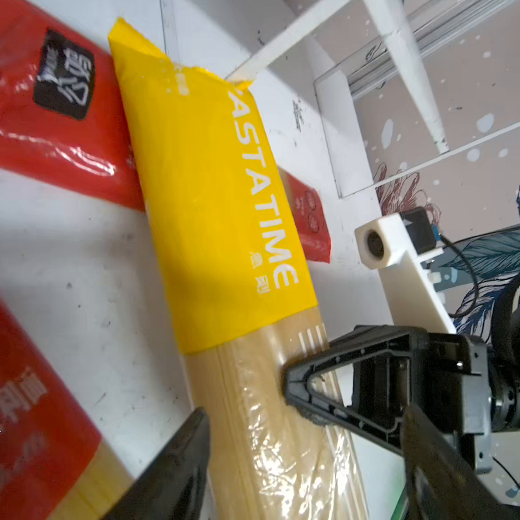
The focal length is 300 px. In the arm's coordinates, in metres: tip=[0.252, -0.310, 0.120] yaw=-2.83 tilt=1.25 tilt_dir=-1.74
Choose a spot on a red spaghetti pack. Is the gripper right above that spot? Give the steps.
Red spaghetti pack: at (44, 125)
Going straight down, the gripper lands at: (118, 429)
Offset right in the picture: about -0.080 m
Offset up in the picture: about 0.110 m
Picture right, in the arm's axes = (cos(yaw), sin(yaw)) = (cos(-2.83), sin(-2.83)) = (-0.952, -0.307)
Picture up, in the arm's axes = (-sin(yaw), cos(yaw)) = (0.307, -0.952)
Move = offset right * picture right + offset up * picture up = -0.080 * (-0.952, -0.307) + 0.110 * (0.307, -0.952) = (0.110, -0.080) m
Goal = tip + move = (0.252, -0.310) + (0.110, -0.080) = (0.362, -0.390) m
Length of the move = sqrt(0.110^2 + (-0.080)^2) = 0.136 m
Lined up (within 0.02 m)? 0.136 >= 0.02, so no
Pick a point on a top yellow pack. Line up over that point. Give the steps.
Top yellow pack: at (224, 232)
Going straight down, the gripper lands at: (118, 429)
Offset right in the picture: about -0.003 m
Offset up in the picture: about 0.083 m
Picture right, in the arm's axes = (cos(yaw), sin(yaw)) = (cos(-2.83), sin(-2.83)) = (-0.952, -0.307)
Picture up, in the arm's axes = (-sin(yaw), cos(yaw)) = (0.307, -0.952)
Move = offset right * picture right + offset up * picture up = -0.003 * (-0.952, -0.307) + 0.083 * (0.307, -0.952) = (0.028, -0.078) m
Goal = tip + move = (0.252, -0.310) + (0.028, -0.078) = (0.280, -0.388) m
Length of the move = sqrt(0.028^2 + (-0.078)^2) = 0.083 m
Lined up before moving (within 0.02 m)? 0.083 >= 0.02, so no
